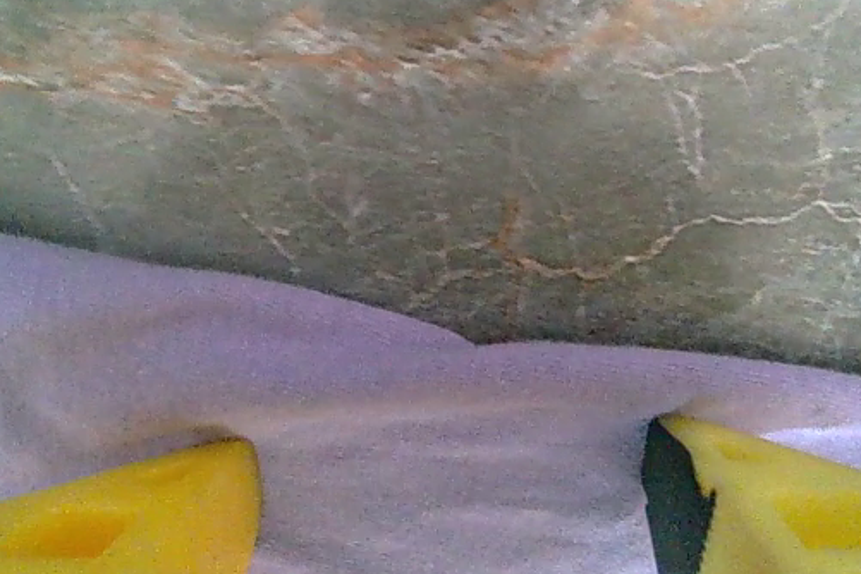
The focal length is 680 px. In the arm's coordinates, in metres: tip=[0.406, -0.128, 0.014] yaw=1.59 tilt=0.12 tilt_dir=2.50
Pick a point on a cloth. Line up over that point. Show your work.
Cloth: pixel (449, 475)
Spot straight below the gripper: (447, 452)
Offset right in the picture: about 0.001 m
Offset up in the picture: about -0.003 m
Picture right, in the arm's axes = (cos(yaw), sin(yaw)) = (cos(1.59), sin(1.59)) = (-0.019, 1.000)
Picture up, in the arm's axes = (-sin(yaw), cos(yaw)) = (-1.000, -0.019)
Move = offset right * picture right + offset up * picture up = 0.001 * (-0.019, 1.000) + (-0.003) * (-1.000, -0.019) = (0.003, 0.001) m
Goal = tip + move = (0.406, -0.128) + (0.003, 0.001) = (0.409, -0.127) m
Length of the move = sqrt(0.003^2 + 0.001^2) = 0.003 m
Lined up to begin with (within 0.02 m)? 0.003 < 0.02, so yes
